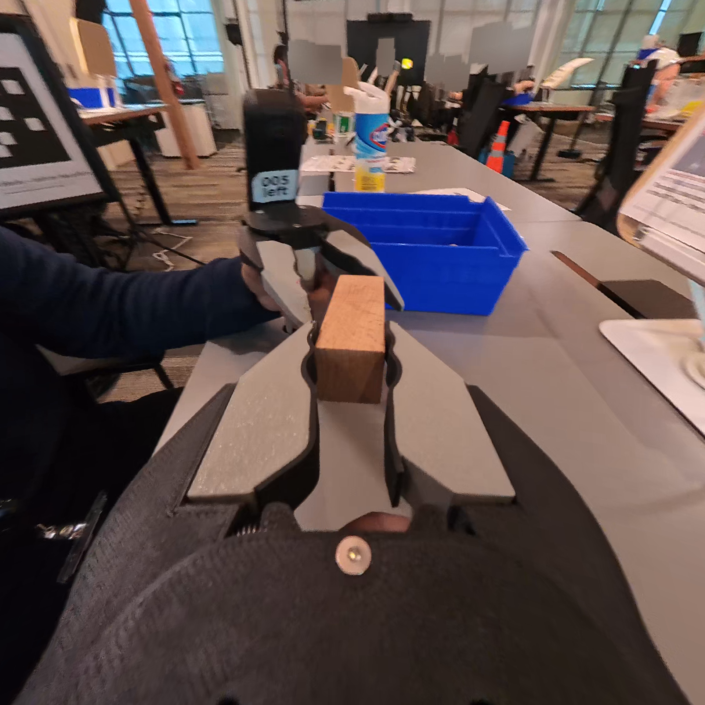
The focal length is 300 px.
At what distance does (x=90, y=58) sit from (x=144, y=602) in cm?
263.6

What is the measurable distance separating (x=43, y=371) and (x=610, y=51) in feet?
25.44

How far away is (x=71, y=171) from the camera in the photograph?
667 mm

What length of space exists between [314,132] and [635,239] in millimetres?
2194

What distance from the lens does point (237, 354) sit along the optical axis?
0.36 meters

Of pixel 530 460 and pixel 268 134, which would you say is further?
pixel 268 134

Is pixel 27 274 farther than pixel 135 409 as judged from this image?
No

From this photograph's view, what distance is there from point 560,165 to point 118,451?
6058 millimetres

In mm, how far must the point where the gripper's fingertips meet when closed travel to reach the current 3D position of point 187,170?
5812

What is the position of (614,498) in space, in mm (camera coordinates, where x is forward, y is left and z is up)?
(234, -208, -116)

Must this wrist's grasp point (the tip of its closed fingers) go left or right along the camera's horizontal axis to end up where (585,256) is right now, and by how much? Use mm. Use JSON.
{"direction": "right", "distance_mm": 437}

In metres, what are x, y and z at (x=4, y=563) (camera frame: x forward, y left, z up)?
(0.256, 0.301, -0.183)

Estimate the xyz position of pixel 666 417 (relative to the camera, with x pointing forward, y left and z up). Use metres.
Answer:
(0.290, -0.308, -0.064)

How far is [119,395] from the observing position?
1287 millimetres

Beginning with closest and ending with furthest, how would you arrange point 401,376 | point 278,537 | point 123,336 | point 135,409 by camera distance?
point 278,537
point 401,376
point 123,336
point 135,409

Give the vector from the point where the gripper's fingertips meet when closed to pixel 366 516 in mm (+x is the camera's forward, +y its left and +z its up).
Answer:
(69, -11, -137)

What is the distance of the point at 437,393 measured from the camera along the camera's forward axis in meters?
0.09

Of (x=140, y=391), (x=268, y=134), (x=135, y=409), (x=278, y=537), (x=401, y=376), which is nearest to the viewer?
(x=278, y=537)

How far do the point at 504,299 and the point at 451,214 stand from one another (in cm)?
17.9

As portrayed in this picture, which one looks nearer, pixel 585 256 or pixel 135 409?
pixel 135 409

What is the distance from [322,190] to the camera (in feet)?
2.97

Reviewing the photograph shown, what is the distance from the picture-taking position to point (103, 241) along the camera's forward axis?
7.947ft

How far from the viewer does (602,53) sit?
4.97 m

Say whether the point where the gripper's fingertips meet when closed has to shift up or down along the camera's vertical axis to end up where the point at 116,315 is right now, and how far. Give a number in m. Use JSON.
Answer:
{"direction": "up", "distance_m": 0.034}

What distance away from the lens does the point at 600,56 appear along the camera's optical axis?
195.56 inches

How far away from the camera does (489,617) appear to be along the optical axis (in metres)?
0.04

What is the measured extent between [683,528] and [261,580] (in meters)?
0.32
